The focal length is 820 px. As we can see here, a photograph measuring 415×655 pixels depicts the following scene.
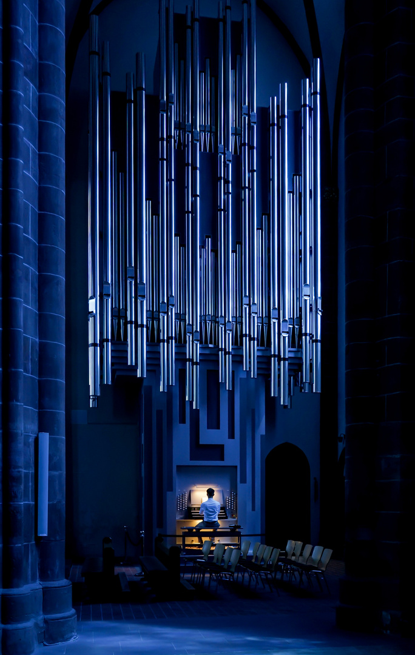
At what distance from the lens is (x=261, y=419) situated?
62.9 feet

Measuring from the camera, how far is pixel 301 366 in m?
18.2

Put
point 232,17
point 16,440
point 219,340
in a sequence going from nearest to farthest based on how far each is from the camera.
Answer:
point 16,440 < point 219,340 < point 232,17

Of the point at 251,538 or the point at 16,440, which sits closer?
the point at 16,440

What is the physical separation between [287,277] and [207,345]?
2.32 meters

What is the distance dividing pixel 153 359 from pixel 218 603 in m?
6.95

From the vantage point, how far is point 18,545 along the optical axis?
8.56m

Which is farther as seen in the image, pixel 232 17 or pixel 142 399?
pixel 232 17

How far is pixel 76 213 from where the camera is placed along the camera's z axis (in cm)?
2031

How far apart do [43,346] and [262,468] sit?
432 inches

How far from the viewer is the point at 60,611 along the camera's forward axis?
9.14 meters

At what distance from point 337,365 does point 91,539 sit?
7.40 metres

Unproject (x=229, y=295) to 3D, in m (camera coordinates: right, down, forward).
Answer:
(0.48, -0.68, 17.56)

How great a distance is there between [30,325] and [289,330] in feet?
31.6

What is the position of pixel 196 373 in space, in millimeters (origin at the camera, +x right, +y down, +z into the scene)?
(-235, 959, 17109)

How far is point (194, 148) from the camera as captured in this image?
57.9ft

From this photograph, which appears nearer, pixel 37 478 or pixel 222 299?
pixel 37 478

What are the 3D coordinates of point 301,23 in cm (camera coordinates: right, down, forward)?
(243, -789, 2119)

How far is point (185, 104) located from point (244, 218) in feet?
9.16

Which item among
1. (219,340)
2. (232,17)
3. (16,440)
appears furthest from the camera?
(232,17)

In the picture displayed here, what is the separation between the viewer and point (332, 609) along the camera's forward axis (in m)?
11.3

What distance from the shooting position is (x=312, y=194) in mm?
18422

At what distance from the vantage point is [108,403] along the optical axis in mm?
20156
